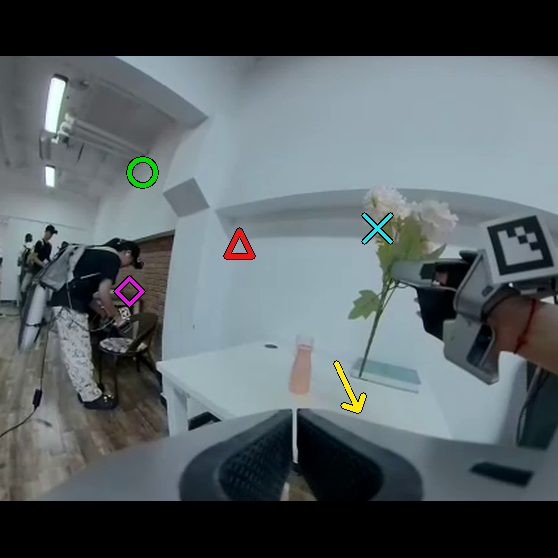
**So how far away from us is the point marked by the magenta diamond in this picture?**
230.3 cm.

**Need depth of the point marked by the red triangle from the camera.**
127.5 cm.

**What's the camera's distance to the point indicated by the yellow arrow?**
40.8 cm.

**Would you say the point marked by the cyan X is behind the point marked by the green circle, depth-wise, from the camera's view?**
No.

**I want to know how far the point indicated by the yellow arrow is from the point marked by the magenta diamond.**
290.1 cm.

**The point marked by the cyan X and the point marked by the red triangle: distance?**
111.1 cm.

